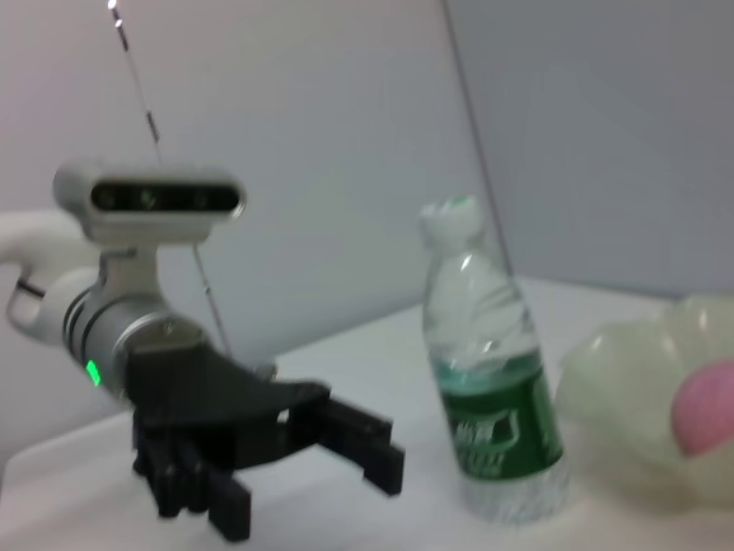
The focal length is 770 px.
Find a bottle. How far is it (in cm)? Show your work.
Location: (478, 327)
Edges: (446, 201), (526, 522)
Size in the image = sqrt((526 - 446)**2 + (522 - 201)**2) = 331 px
Actual size ~ 17.9 cm
Distance = focal length * actual size / size in the image = 770 * 17.9 / 331 = 41.6 cm
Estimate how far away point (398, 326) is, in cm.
85.9
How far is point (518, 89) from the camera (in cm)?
81.8
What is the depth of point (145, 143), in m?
0.82
